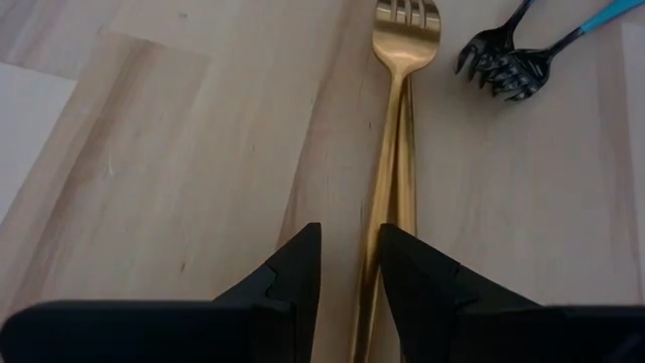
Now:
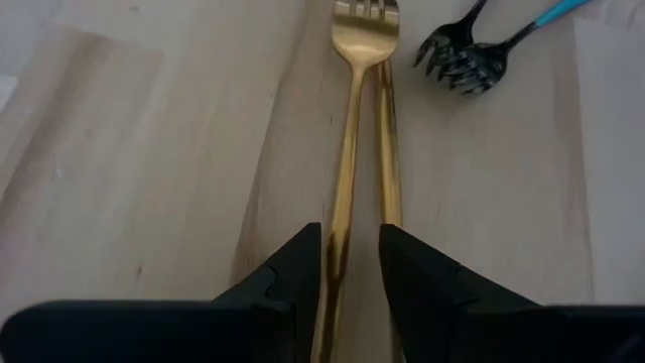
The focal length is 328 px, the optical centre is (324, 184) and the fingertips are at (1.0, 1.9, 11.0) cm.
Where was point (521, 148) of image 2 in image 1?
[564, 156]
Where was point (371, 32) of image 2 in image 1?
[412, 39]
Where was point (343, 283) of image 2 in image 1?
[376, 288]
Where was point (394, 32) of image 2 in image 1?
[435, 39]
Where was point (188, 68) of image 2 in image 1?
[232, 71]
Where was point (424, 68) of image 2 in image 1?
[465, 74]
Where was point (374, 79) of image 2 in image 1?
[414, 84]
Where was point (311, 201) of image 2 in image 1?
[349, 204]
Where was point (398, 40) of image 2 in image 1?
[439, 46]
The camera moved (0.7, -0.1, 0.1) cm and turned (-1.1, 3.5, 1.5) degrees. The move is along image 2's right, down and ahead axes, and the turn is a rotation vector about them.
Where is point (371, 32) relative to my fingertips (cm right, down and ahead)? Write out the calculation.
Match in image 1: (412, 39)
Lens distortion: small
Corrected for the turn = (412, 39) rotated by (1.1, -3.5, -1.5) degrees = (388, 32)
Shift in x = 388 - 371 = 17 px
Pixels from centre = 388 - 324 = 64 px
Depth = (focal length * move right - pixels from centre * move ahead) / shift = (328 * 0.7 - 64 * 0.1) / 17 = (229.6 - 6.4) / 17 = 223.2 / 17 = 13.1 cm
Right of the camera = (x - centre x) * depth / focal length = (371 - 324) * 13.1 / 328 = 1.9 cm
Down from the camera = (y - centre y) * depth / focal length = (32 - 184) * 13.1 / 328 = -6.1 cm
Offset = (right, down, depth) - fingertips = (1.9, -6.1, 13.1) - (1.0, 1.9, 11.0) = (0.9, -8.0, 2.1) cm
Is that point where the fingertips would close? no
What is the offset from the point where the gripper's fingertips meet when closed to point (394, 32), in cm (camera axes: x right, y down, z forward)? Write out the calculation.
Match in image 1: (435, 39)
Lens distortion: small
Corrected for the turn = (435, 39) rotated by (1.1, -3.5, -1.5) degrees = (410, 32)
Shift in x = 410 - 394 = 16 px
Pixels from centre = 410 - 324 = 86 px
Depth = (focal length * move right - pixels from centre * move ahead) / shift = (328 * 0.7 - 86 * 0.1) / 16 = (229.6 - 8.6) / 16 = 221 / 16 = 13.8 cm
Right of the camera = (x - centre x) * depth / focal length = (394 - 324) * 13.8 / 328 = 2.9 cm
Down from the camera = (y - centre y) * depth / focal length = (32 - 184) * 13.8 / 328 = -6.4 cm
Offset = (right, down, depth) - fingertips = (2.9, -6.4, 13.8) - (1.0, 1.9, 11.0) = (1.9, -8.3, 2.8) cm
Is that point where the fingertips would close? no
